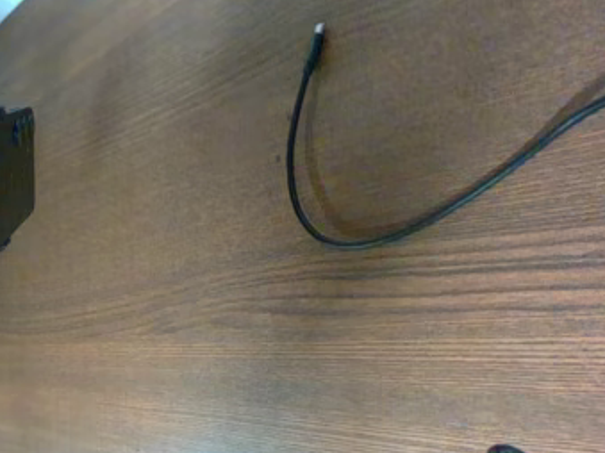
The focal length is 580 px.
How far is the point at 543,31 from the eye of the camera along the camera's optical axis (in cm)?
30.2

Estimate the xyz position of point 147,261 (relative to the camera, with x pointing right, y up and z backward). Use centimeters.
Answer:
(-13.1, -2.9, -47.3)

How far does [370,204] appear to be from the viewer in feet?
1.142

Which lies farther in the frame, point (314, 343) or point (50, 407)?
point (50, 407)

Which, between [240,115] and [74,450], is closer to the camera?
[240,115]

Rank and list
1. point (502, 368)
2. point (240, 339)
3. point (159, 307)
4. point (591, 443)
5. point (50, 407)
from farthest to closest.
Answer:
point (50, 407) → point (159, 307) → point (240, 339) → point (502, 368) → point (591, 443)

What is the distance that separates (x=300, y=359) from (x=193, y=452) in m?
0.123

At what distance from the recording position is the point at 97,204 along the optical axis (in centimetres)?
53.1

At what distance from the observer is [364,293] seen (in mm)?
343

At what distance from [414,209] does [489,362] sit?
8.8cm

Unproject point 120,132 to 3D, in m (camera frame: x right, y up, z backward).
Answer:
(-0.167, 0.086, -0.518)

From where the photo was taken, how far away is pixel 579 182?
0.284 metres

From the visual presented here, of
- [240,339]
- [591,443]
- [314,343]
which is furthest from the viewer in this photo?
[240,339]

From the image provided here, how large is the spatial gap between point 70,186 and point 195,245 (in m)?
0.210

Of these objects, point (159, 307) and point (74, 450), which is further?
point (74, 450)

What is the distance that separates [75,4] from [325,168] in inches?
15.62

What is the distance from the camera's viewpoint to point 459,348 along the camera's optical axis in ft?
1.004

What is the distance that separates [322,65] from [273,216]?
102 millimetres

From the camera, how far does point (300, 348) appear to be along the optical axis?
0.366 metres

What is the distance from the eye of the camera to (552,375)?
0.915ft

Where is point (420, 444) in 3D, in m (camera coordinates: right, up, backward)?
(0.060, -0.115, -0.311)

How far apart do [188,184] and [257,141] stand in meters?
0.076

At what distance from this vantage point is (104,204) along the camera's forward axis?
52.2 centimetres
